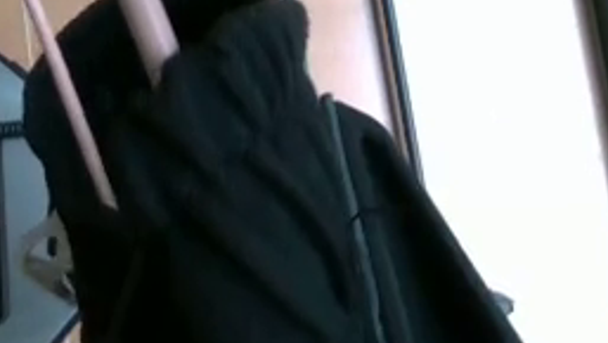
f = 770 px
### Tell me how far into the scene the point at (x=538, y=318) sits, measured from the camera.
1.22 metres

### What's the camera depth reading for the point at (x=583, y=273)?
1.23 metres

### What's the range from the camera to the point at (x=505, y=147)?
1.24 metres

